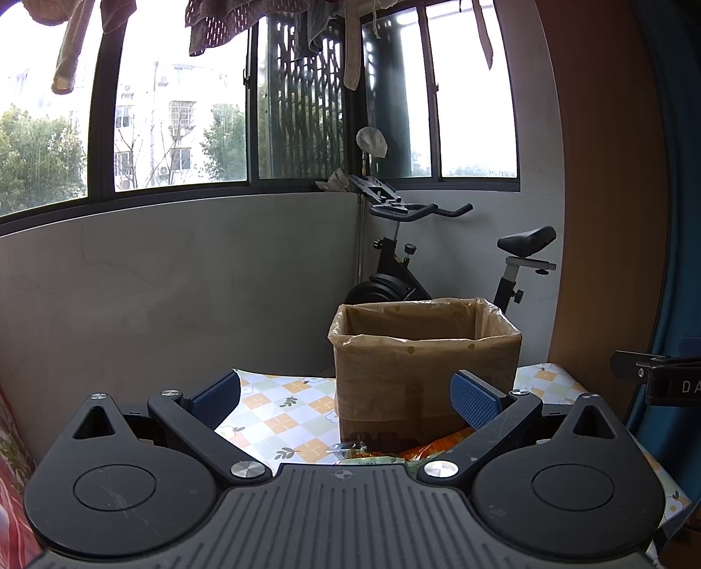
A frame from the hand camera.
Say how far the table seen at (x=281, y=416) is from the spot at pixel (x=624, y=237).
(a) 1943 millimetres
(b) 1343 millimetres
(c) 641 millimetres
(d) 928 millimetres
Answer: (d) 928 millimetres
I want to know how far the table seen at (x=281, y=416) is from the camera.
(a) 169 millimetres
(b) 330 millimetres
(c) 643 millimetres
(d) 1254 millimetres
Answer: (c) 643 millimetres
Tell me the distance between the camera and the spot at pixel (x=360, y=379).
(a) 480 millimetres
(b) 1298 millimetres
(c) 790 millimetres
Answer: (a) 480 millimetres
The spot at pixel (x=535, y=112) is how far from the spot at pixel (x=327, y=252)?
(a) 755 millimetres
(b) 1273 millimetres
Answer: (b) 1273 millimetres
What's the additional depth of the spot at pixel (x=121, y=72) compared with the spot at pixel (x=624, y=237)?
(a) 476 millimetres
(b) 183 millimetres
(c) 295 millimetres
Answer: (c) 295 millimetres
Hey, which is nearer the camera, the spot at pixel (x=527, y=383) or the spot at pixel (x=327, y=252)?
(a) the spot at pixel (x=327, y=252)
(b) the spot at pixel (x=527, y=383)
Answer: (b) the spot at pixel (x=527, y=383)
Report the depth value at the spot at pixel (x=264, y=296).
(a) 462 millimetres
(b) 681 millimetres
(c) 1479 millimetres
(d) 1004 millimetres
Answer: (c) 1479 millimetres
